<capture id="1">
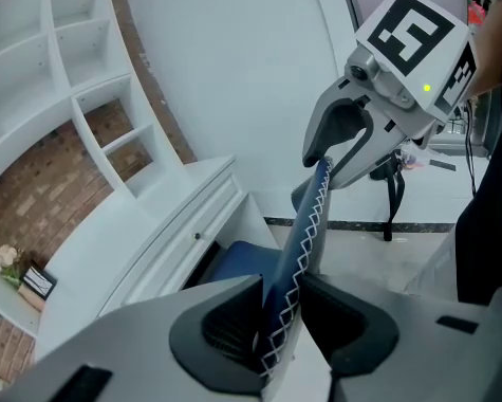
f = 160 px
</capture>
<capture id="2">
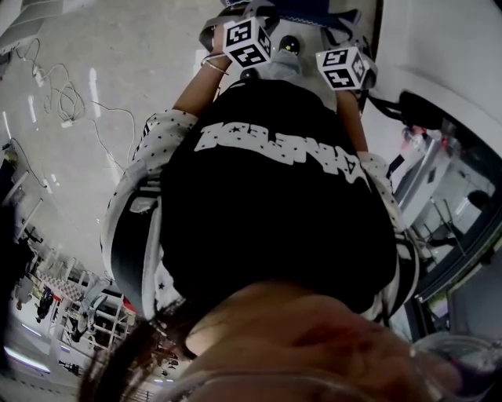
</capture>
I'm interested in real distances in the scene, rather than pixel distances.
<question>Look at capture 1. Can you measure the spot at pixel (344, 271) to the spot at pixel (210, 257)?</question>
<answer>About 0.958 m</answer>
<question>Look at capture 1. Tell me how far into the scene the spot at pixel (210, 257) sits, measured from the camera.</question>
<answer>About 1.229 m</answer>
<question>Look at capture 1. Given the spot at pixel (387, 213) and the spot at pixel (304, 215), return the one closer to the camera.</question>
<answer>The spot at pixel (304, 215)</answer>
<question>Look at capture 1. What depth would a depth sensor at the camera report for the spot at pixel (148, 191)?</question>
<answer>About 0.657 m</answer>
